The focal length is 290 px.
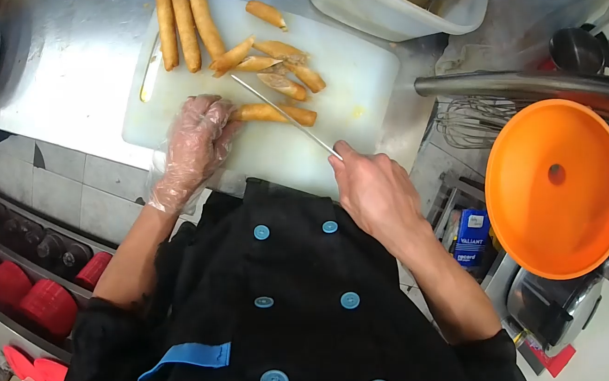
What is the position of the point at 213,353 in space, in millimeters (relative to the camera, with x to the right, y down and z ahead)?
(-66, 122, 180)

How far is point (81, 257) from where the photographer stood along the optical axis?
101.5cm

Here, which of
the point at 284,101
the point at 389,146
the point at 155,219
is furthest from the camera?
the point at 389,146

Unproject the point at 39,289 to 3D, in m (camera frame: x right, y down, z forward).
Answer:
(-1.128, 0.406, 0.761)

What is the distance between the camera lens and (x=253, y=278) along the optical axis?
29.8 centimetres

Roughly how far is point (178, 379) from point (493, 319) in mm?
364

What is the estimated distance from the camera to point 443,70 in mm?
420

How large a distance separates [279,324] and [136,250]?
0.723ft

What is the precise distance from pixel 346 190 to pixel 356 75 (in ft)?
0.65

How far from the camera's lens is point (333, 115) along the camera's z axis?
0.42 m

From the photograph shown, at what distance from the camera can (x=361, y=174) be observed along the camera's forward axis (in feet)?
0.96

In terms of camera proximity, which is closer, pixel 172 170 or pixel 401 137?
pixel 172 170

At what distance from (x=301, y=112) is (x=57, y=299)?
118.1 centimetres

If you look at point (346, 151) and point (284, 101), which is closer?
point (346, 151)

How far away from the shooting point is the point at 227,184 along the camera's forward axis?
43.4 centimetres

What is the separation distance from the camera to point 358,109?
0.42 metres

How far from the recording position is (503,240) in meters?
0.21

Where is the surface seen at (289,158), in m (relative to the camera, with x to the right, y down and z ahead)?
(-0.022, -0.048, 0.434)

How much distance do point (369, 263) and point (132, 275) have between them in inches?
11.66

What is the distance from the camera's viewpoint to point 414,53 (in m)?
0.41

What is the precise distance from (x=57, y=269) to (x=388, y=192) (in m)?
1.56

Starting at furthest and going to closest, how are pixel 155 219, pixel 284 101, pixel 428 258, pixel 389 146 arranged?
1. pixel 389 146
2. pixel 284 101
3. pixel 155 219
4. pixel 428 258

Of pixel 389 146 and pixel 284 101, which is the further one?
pixel 389 146
